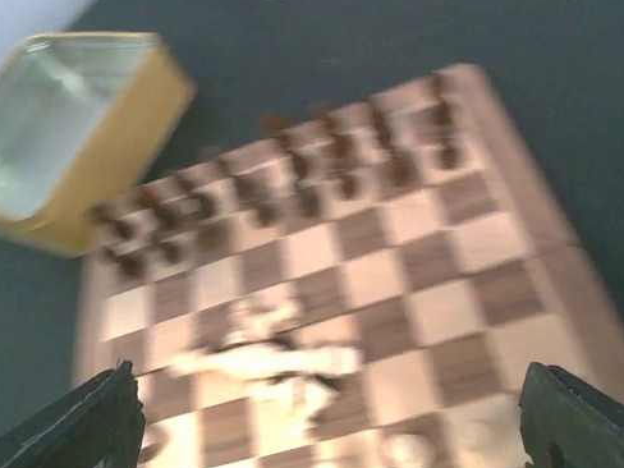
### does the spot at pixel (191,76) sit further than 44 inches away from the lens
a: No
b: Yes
a

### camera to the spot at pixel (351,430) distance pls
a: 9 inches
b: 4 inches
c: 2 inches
a

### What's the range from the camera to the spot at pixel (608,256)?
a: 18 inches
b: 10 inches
b

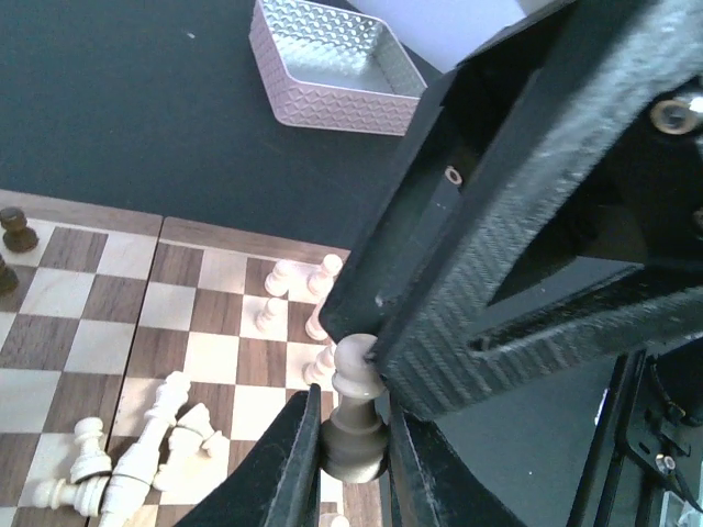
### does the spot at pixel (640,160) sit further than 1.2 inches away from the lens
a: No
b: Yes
b

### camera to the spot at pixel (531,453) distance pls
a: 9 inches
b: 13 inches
b

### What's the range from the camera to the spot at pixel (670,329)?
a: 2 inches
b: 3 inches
b

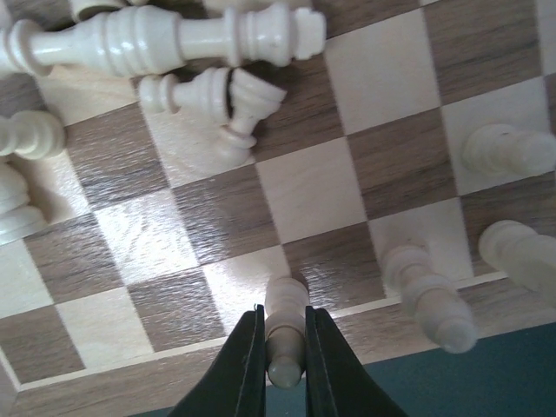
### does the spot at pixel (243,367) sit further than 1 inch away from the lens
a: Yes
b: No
a

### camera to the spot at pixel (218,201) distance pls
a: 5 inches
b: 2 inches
a

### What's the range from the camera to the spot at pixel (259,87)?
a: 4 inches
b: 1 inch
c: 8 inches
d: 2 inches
a

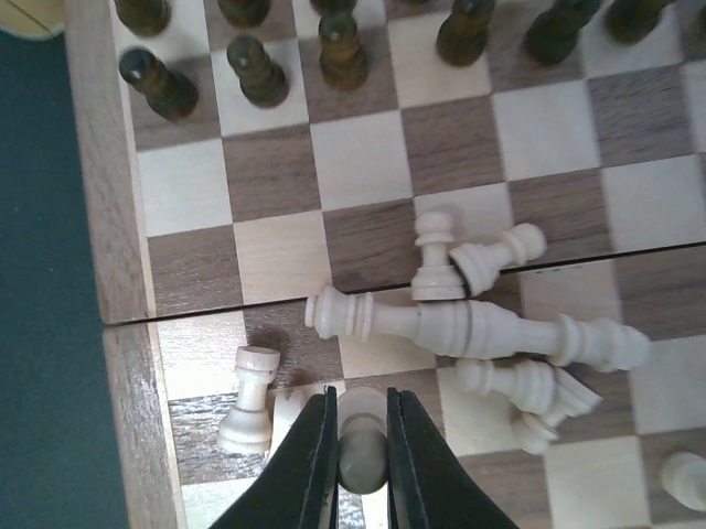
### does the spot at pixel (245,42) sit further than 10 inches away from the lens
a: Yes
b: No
b

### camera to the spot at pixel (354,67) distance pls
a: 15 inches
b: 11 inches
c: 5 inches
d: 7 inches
c

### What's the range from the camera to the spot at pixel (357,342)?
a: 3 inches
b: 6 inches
b

